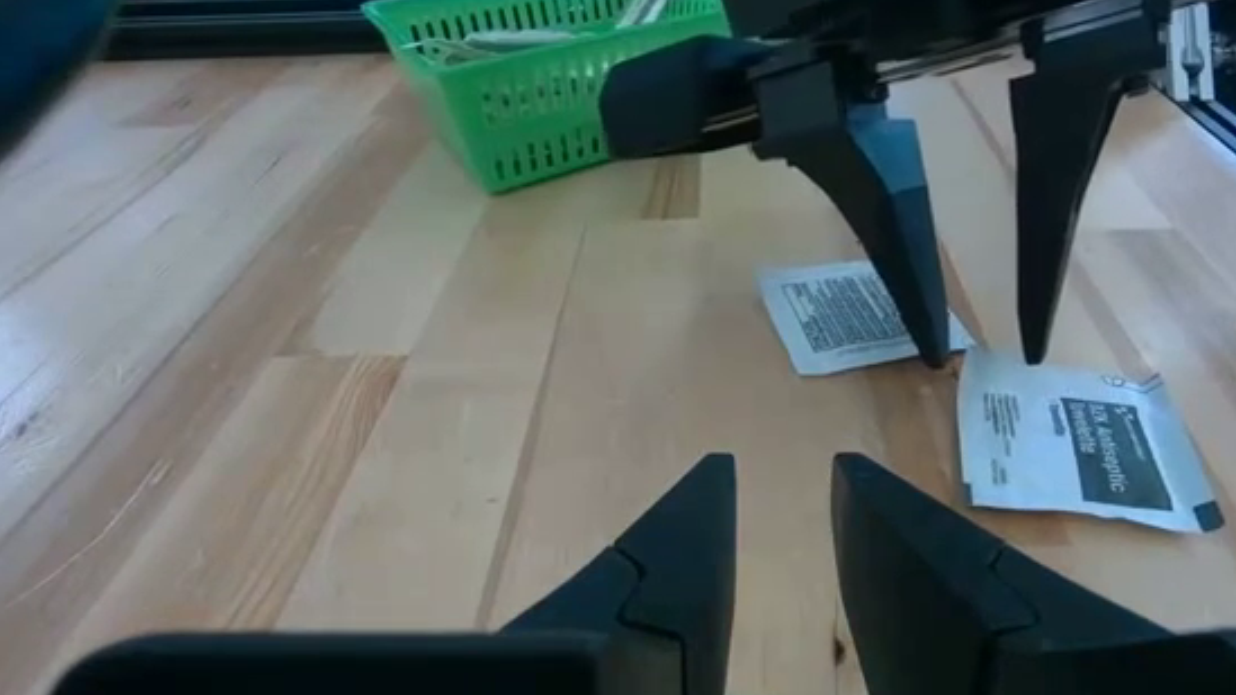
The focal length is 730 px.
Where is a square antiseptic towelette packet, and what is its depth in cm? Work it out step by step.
Pixel: (1072, 437)
Endpoints: (958, 425), (1195, 454)
Span in pixels = sqrt((1195 - 958)^2 + (454 - 425)^2) = 239 px
Real span: about 6.0 cm
Distance from the camera = focal length * real span / span in pixels = 730 * 6.0 / 239 = 18.3 cm
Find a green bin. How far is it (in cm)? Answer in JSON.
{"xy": [514, 102], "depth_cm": 28.3}
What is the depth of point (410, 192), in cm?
31.3
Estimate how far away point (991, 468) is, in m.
0.185
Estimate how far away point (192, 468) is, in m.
0.194
